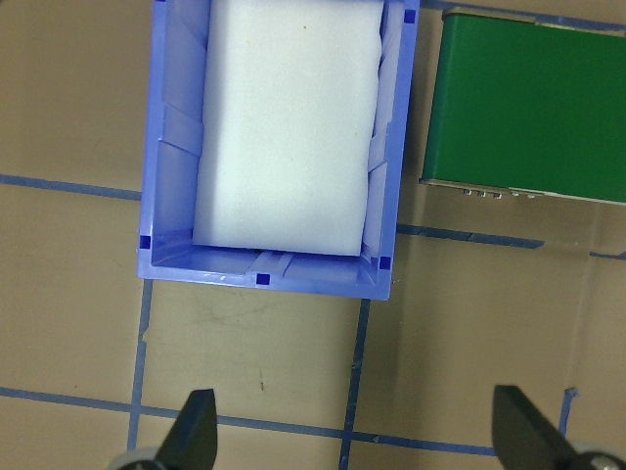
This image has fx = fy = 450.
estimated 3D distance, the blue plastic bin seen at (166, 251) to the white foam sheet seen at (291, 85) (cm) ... 20.0
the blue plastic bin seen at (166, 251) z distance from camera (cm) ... 38.7
